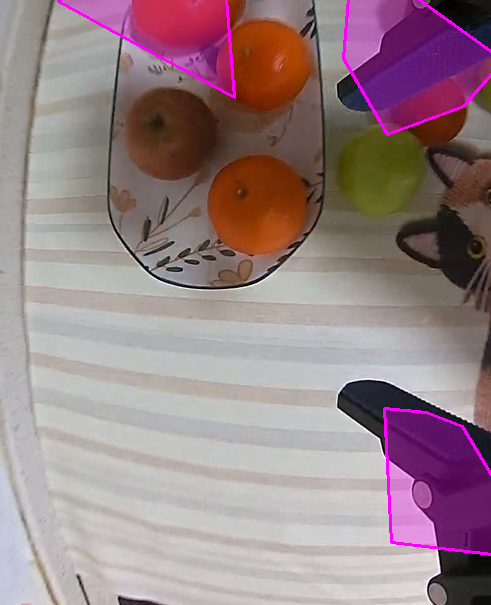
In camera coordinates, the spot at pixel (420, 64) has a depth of 0.075 m.
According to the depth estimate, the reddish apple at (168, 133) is 0.218 m from the camera.
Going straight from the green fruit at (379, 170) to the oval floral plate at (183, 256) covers 0.147 m.
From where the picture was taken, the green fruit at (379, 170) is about 0.211 m away.
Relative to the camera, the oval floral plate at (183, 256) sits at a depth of 0.278 m.
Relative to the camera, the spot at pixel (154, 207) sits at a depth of 0.284 m.
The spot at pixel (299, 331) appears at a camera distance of 0.285 m.
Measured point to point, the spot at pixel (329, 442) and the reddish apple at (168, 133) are 0.252 m apart.
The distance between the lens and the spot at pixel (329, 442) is 0.292 m.
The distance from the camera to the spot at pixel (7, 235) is 0.304 m.
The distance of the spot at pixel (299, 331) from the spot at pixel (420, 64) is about 0.224 m.
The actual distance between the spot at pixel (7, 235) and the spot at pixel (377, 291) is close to 0.315 m.
